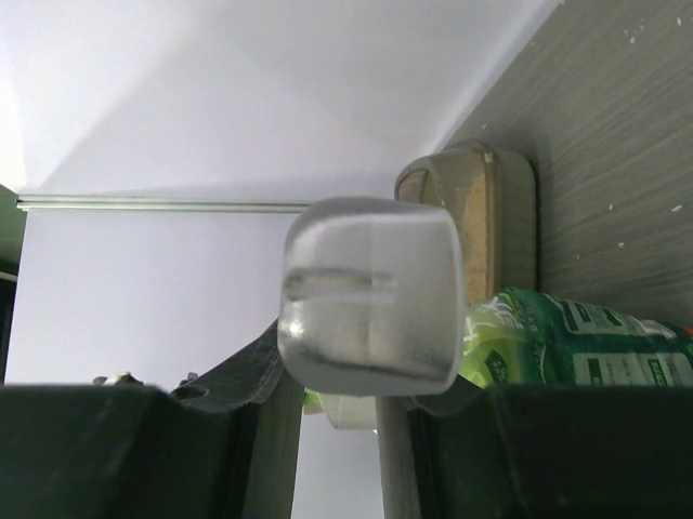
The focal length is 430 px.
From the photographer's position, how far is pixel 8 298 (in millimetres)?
2539

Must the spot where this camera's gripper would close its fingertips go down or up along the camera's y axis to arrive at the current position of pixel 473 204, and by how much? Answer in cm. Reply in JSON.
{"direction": "up", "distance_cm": 7.6}

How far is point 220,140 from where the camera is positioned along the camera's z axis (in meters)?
0.80

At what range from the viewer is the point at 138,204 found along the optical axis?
107.5 centimetres

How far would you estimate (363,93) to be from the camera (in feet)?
2.18

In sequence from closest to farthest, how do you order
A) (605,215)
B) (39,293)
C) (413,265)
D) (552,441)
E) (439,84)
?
(552,441) → (413,265) → (605,215) → (439,84) → (39,293)

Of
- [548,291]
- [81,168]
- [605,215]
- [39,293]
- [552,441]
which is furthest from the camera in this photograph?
[39,293]

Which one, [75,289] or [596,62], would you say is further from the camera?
[75,289]

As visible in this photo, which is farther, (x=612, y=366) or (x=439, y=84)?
(x=439, y=84)

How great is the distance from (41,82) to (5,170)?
0.41 m

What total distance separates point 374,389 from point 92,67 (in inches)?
27.09

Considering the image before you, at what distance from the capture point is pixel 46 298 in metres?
1.02

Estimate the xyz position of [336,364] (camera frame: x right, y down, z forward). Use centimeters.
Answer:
(-0.2, 1.8, 7.2)

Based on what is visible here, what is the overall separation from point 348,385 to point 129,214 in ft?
3.79

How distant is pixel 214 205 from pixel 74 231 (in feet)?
1.15

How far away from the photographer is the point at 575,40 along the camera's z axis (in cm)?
41.6

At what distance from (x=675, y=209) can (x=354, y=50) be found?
0.42 meters

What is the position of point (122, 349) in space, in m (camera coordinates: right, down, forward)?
(-0.547, 0.220, 1.022)

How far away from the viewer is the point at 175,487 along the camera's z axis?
0.140ft

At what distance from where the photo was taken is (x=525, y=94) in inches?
19.85

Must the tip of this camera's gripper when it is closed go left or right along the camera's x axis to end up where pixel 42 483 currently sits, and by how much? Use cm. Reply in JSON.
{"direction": "left", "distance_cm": 1.9}

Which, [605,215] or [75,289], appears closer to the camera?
[605,215]

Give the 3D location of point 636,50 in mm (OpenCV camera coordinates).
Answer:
(237, -172, 345)

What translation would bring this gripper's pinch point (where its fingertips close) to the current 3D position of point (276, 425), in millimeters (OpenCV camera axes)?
(-11, 13, -70)

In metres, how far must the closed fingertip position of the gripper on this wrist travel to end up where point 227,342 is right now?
0.98

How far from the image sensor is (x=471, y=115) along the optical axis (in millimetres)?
653

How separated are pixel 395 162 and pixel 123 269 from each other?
718mm
